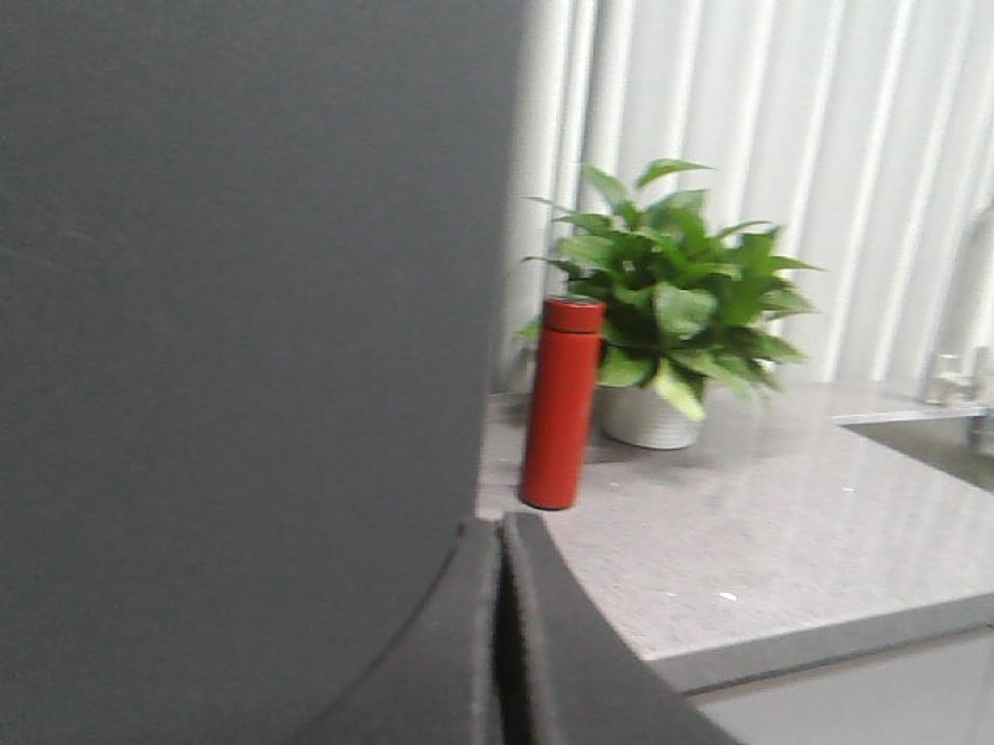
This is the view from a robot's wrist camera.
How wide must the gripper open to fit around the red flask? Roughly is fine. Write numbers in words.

six centimetres

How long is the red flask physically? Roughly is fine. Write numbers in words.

twenty-three centimetres

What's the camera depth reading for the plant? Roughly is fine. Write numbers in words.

eighty-seven centimetres

